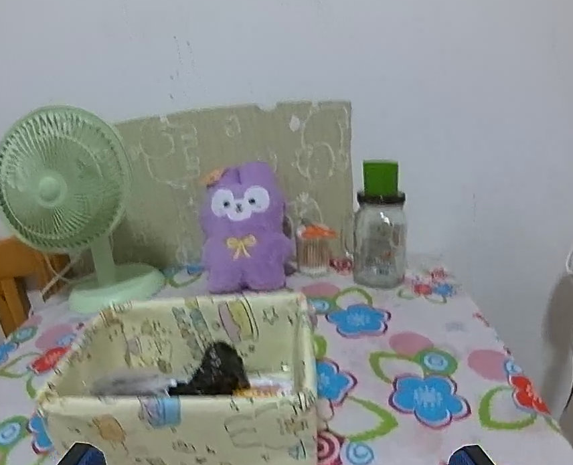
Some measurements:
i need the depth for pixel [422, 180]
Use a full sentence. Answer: The range from the camera to pixel [422, 180] is 705 millimetres.
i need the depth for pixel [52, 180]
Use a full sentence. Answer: The range from the camera to pixel [52, 180] is 483 millimetres.
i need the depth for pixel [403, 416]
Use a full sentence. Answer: The range from the camera to pixel [403, 416] is 332 millimetres.
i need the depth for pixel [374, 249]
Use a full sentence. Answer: The range from the camera to pixel [374, 249] is 595 millimetres.
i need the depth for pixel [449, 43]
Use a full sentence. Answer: The range from the camera to pixel [449, 43] is 635 millimetres.
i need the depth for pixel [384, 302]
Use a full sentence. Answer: The range from the camera to pixel [384, 302] is 560 millimetres.
